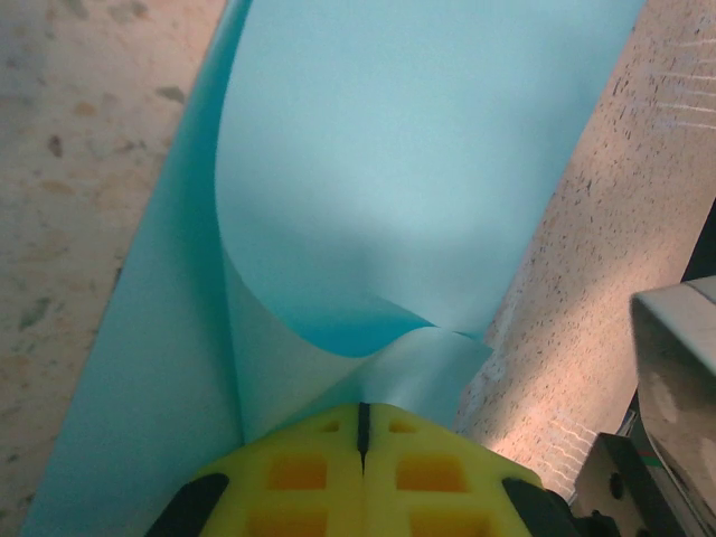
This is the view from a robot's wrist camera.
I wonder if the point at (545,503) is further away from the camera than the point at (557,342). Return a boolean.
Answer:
False
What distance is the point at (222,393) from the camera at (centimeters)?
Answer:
6.6
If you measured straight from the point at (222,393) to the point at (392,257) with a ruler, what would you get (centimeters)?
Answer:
4.0
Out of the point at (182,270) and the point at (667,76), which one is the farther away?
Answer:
point at (667,76)
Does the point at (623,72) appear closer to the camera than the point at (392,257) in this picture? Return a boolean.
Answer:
False
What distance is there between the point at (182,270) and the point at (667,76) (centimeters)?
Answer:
20.8
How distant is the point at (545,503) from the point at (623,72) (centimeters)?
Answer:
14.1
